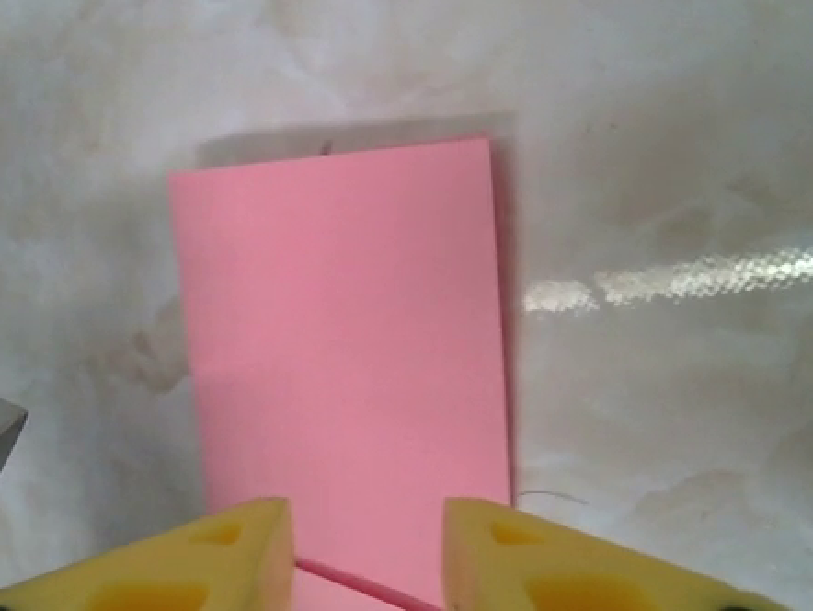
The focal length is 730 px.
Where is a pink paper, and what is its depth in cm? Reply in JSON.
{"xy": [341, 276], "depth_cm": 16.6}
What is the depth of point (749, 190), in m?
0.107
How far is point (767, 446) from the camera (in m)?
0.107
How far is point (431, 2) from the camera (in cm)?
14.5
